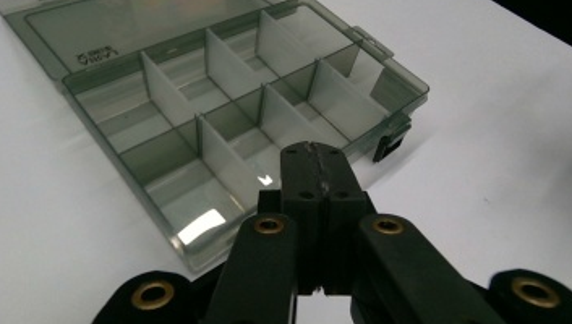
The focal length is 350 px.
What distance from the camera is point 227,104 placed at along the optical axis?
205 mm

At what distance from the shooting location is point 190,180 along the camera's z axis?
218mm

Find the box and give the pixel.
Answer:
(204, 229)

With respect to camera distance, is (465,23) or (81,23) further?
(465,23)

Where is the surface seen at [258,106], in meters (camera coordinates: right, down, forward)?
(-0.018, -0.036, 0.231)

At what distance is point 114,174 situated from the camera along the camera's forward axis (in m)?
0.213

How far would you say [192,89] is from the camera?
0.261 metres

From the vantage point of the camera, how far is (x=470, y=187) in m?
0.255

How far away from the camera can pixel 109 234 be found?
0.625ft

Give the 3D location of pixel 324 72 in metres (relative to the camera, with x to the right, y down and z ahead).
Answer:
(0.027, -0.062, 0.244)

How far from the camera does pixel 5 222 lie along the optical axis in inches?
7.30

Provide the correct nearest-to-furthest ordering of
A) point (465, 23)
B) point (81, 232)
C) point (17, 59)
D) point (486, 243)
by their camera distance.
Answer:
1. point (81, 232)
2. point (486, 243)
3. point (17, 59)
4. point (465, 23)

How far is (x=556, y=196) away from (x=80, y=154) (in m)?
0.338

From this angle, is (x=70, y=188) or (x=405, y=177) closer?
(x=70, y=188)

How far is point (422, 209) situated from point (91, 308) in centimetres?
20.2

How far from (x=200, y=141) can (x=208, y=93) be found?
0.066 metres

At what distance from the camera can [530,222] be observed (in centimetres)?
24.6
